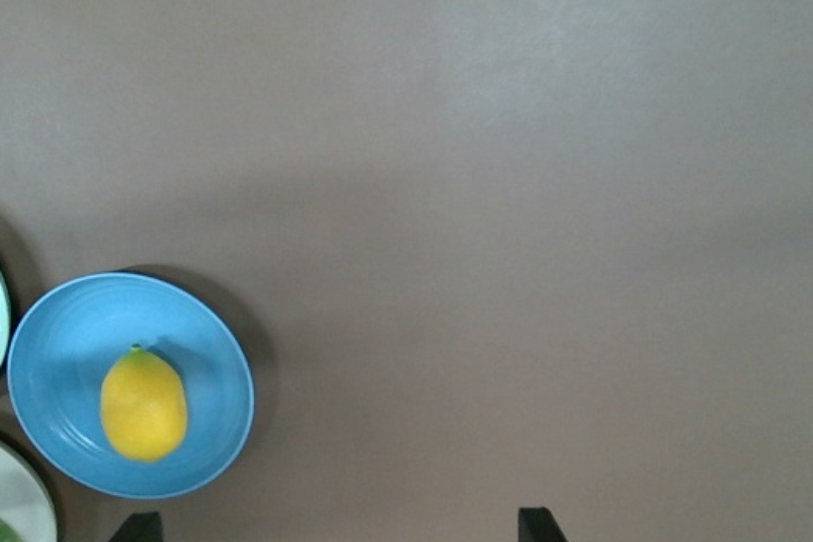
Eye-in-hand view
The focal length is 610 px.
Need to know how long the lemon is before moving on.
8.4 cm.
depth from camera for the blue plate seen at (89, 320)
47.9 cm.
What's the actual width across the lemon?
6.0 cm.
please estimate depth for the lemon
44.4 cm.
